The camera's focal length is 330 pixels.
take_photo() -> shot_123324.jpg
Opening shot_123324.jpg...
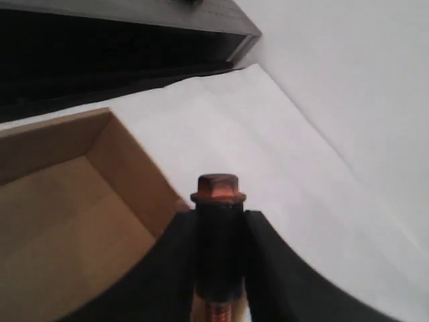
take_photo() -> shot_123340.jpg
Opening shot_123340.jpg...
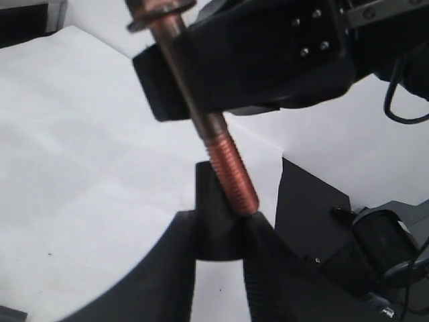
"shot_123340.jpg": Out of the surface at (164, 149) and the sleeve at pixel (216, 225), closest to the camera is the sleeve at pixel (216, 225).
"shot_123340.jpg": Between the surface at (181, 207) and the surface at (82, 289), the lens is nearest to the surface at (82, 289).
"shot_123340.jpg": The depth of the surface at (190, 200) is 0.534 m.
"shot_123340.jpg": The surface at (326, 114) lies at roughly 0.730 m from the camera.
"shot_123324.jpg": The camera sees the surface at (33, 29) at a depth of 0.237 m.
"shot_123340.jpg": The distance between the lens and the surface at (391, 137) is 0.714 m.
